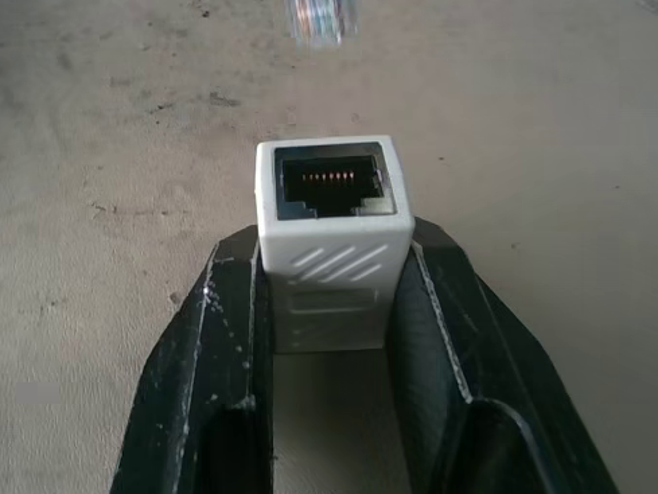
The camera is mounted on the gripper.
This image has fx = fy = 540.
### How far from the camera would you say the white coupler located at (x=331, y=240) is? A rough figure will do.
Approx. 7cm

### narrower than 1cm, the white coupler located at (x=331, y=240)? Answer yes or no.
No

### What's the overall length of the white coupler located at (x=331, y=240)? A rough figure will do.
Approx. 4cm

